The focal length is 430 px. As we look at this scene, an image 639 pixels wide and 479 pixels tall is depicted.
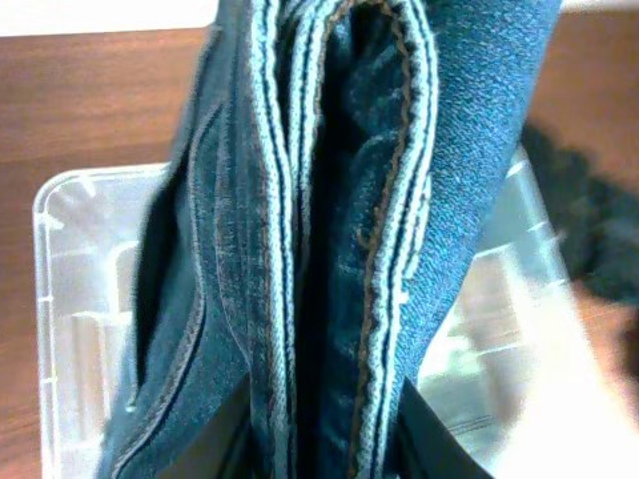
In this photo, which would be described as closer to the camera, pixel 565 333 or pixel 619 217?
pixel 565 333

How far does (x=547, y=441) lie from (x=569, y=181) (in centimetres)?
28.4

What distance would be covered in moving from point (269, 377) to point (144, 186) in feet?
0.96

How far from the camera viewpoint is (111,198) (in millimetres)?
331

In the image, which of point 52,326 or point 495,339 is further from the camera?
point 495,339

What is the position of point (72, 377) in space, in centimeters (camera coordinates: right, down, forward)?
(-16.5, 9.2, 29.0)

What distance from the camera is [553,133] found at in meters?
0.57

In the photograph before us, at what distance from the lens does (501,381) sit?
0.44m

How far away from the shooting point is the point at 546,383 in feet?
1.48

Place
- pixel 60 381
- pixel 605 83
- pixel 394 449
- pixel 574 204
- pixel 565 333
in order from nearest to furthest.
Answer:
pixel 394 449
pixel 60 381
pixel 565 333
pixel 574 204
pixel 605 83

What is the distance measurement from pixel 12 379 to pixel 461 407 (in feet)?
1.36

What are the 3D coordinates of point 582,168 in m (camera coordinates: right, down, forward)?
(0.309, -0.084, 0.498)

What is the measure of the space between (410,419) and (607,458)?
52.5cm

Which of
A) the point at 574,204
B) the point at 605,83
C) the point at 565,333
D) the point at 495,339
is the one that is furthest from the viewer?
the point at 605,83

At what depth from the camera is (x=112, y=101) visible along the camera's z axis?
0.46m

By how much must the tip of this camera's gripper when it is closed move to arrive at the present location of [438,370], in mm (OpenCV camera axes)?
(120, 99, 340)

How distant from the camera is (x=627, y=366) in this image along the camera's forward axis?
1.599ft

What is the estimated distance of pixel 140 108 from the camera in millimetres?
468

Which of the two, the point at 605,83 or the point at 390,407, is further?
the point at 605,83

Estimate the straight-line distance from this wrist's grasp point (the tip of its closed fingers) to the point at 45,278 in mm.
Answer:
257

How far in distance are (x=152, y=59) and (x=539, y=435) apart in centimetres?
58.4

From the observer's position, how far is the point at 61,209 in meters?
0.30

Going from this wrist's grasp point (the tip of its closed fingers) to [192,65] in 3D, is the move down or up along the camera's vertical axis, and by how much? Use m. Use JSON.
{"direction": "up", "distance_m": 0.232}

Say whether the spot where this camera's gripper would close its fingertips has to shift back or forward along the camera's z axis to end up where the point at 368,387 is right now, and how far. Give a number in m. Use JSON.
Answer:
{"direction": "back", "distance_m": 0.025}

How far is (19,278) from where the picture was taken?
39.9cm

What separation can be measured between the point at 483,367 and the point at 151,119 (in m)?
0.44

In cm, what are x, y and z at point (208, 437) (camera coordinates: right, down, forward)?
(-1.7, 3.0, 6.5)
